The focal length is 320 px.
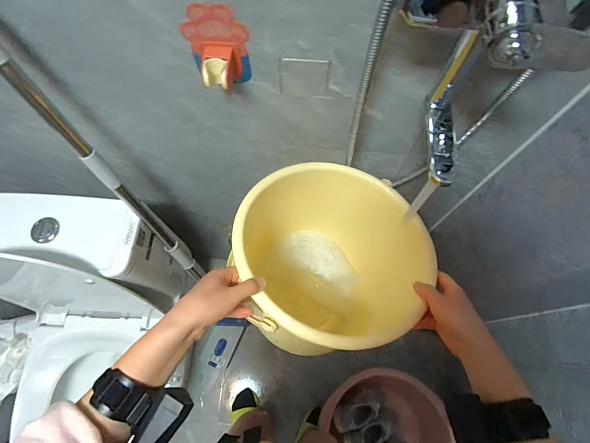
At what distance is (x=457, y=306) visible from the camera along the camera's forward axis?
419 mm

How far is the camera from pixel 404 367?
4.222 ft

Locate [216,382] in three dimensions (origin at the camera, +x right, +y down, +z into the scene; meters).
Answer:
(-0.311, 0.640, 1.285)

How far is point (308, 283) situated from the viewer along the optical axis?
716mm

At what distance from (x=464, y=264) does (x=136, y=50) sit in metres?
0.80

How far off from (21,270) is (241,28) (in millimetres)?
1220

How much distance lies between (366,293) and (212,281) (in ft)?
1.32

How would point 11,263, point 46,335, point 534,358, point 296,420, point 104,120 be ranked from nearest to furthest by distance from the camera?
1. point 104,120
2. point 534,358
3. point 46,335
4. point 11,263
5. point 296,420

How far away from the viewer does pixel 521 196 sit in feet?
1.89

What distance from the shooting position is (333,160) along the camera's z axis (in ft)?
2.14

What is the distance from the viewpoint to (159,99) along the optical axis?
541mm

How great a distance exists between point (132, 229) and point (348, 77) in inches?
21.88

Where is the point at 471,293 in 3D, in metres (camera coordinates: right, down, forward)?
(0.425, 0.174, 0.778)

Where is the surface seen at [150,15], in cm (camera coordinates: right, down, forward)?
(-18.0, -25.8, 40.5)

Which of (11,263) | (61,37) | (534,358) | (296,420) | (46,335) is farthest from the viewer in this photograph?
(296,420)

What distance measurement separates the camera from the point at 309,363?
1326mm

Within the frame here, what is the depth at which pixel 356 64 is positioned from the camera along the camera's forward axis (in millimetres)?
435

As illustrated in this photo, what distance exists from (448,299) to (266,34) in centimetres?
41.8

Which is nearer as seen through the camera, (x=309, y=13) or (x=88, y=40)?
(x=309, y=13)

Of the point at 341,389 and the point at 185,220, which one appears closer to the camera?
the point at 185,220

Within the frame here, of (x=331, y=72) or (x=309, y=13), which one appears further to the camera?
(x=331, y=72)

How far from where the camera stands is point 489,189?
0.67 metres

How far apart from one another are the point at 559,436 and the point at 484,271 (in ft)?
1.52
